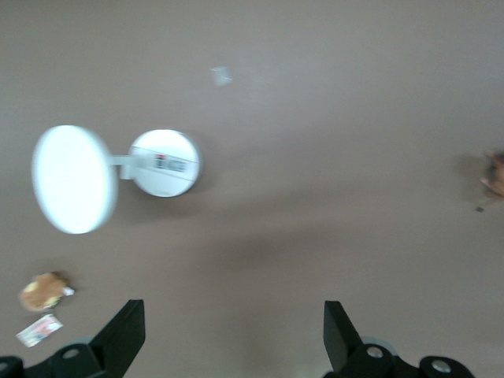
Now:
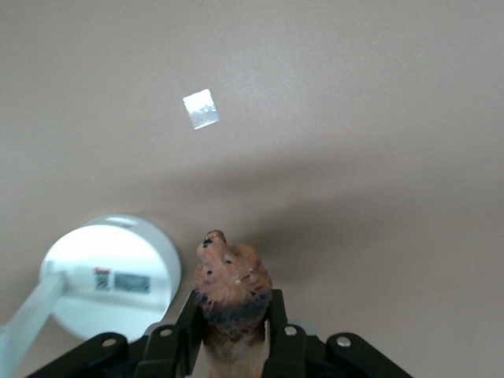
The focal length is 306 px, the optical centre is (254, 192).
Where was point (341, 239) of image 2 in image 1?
[291, 154]
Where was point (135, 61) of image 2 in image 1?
[189, 48]
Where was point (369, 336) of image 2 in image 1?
[305, 214]
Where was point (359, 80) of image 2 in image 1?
[304, 67]
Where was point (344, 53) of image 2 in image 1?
[297, 52]
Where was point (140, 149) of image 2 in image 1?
[187, 95]
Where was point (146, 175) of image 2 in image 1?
[188, 109]
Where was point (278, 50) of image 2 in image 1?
[263, 48]
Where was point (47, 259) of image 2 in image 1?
[135, 147]
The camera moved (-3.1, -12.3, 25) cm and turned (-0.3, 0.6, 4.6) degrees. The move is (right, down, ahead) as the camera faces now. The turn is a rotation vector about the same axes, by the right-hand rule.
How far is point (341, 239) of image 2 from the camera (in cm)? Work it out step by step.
Same point in image 1: (291, 154)
Lens distortion: small
Corrected for the turn = (291, 154) rotated by (0.3, -0.6, -4.6) degrees = (285, 150)
Parallax in y = 150 - 239 = -89 px
Pixels from centre = 150 - 192 = -42 px
Depth = (focal length * move down - pixels from centre * move ahead) / parallax = (306 * (-12.3) - (-42) * 25) / (-89) = (-3763.8 - (-1050)) / (-89) = -2713.8 / (-89) = 30.5 cm
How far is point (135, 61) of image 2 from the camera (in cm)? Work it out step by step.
Same point in image 1: (189, 48)
Lens distortion: small
Corrected for the turn = (189, 48) rotated by (0.3, -0.6, -4.6) degrees = (174, 52)
Parallax in x = 174 - 135 = 39 px
Pixels from centre = 174 - 254 = -80 px
Depth = (focal length * move right - pixels from centre * move ahead) / parallax = (306 * (-3.1) - (-80) * 25) / 39 = (-948.6 - (-2000)) / 39 = 1051.4 / 39 = 27.0 cm
